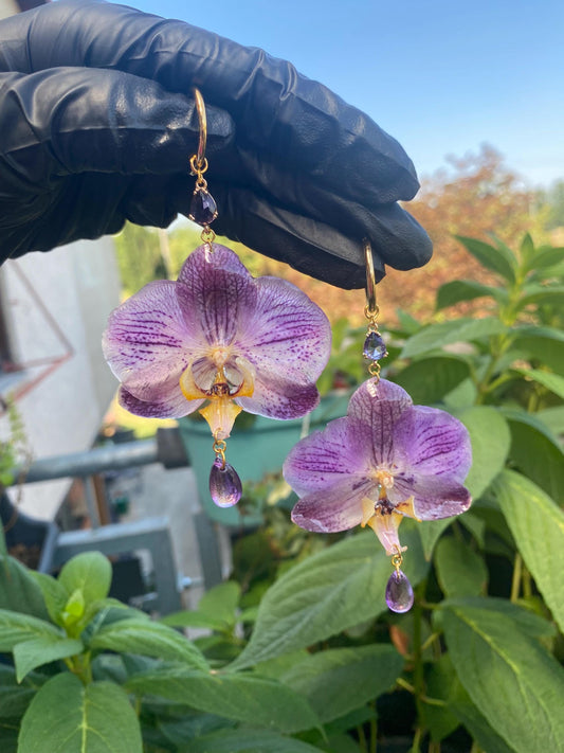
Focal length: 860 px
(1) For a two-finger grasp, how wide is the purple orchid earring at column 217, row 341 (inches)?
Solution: 2.1
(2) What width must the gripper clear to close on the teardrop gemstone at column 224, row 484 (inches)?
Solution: 0.3
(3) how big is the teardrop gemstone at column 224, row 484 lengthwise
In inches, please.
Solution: 0.5
